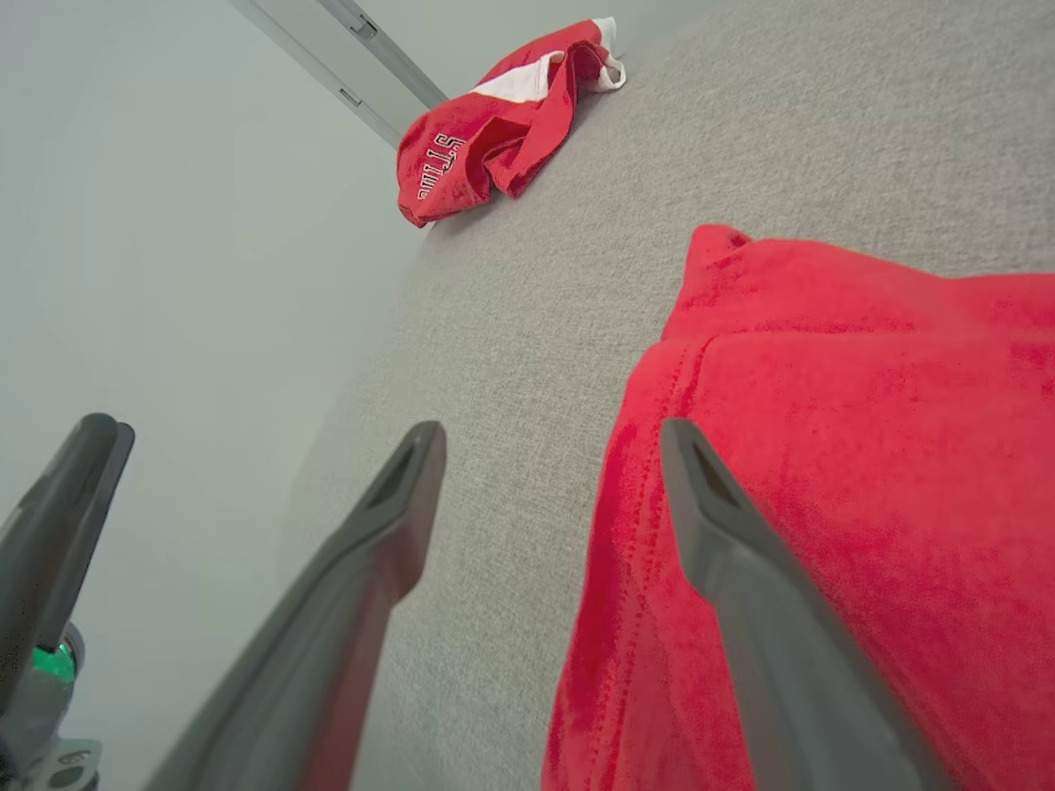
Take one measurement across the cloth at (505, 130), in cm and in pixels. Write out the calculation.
Real span ≈ 20.6 cm
Edges: (399, 205), (612, 56)
Apparent span = √((612 − 399)² + (205 − 56)²) = 260 px
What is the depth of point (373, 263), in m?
0.835
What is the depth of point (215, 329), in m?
0.728
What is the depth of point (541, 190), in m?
0.356
